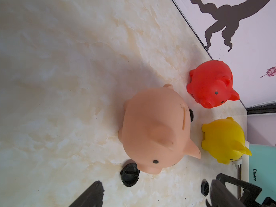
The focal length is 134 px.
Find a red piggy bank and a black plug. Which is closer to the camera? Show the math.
Red piggy bank: pixel (210, 83), depth ≈ 31.6 cm
Black plug: pixel (129, 177), depth ≈ 22.6 cm
Comparison: 22.6 < 31.6
Closer to the camera: black plug
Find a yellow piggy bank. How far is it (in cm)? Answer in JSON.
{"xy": [224, 140], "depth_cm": 35.3}
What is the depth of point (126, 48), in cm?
24.6
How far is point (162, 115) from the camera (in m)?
0.164
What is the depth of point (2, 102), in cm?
13.7
